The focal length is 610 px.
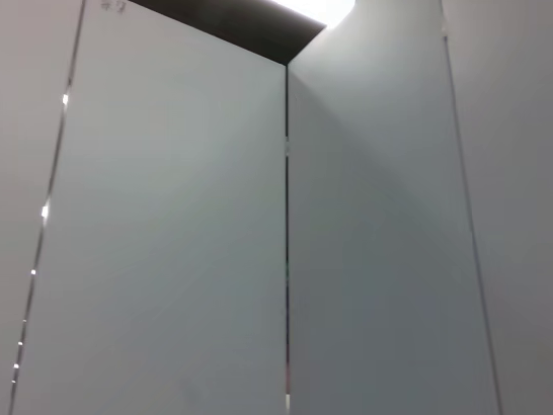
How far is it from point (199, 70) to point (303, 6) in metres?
1.415

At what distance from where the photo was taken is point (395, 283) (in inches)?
31.11

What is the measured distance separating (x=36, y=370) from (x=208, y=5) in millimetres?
2061

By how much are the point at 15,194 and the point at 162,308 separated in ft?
0.814

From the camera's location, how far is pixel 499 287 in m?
0.647

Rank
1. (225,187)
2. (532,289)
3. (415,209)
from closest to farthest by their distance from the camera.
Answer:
(532,289) < (415,209) < (225,187)

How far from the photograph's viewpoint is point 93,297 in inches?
32.71

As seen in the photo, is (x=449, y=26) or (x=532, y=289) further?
(x=449, y=26)

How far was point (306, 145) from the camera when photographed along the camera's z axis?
1036mm

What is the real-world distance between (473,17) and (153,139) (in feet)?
1.607

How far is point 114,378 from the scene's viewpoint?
81.1 centimetres

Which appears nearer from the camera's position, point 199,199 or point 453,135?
point 453,135

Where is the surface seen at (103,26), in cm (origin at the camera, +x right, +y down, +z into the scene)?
(-27.0, -28.3, 97.5)

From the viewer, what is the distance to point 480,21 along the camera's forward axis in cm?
74.2

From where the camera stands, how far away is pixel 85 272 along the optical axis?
2.742ft

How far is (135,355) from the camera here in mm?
832

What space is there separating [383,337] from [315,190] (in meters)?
0.286

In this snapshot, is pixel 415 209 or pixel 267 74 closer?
pixel 415 209

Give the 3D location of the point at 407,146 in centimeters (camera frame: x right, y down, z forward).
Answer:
(17.5, -8.2, 81.8)

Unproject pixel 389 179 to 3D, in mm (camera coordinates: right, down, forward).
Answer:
(155, -38, 839)

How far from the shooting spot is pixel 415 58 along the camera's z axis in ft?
2.748

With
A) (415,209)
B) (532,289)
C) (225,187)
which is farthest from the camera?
(225,187)

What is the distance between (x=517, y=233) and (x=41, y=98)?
65.9 centimetres
